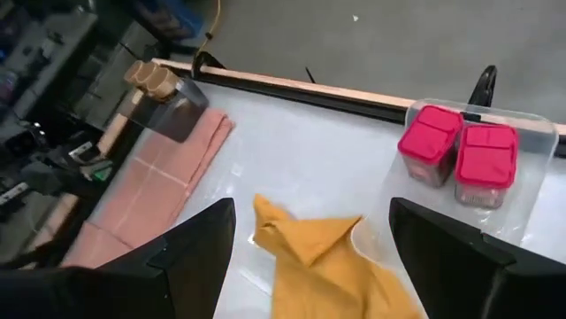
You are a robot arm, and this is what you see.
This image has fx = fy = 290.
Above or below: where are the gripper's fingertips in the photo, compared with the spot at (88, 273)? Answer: In the photo, the gripper's fingertips are above the spot at (88, 273).
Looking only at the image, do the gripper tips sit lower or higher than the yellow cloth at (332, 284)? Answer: In the image, the gripper tips appear higher than the yellow cloth at (332, 284).
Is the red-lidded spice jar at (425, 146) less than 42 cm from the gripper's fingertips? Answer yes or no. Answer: yes
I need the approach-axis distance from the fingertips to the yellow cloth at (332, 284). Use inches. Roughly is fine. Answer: Roughly 7 in ahead of the tips.
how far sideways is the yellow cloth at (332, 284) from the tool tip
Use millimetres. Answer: For the yellow cloth at (332, 284): 45 mm to the right.
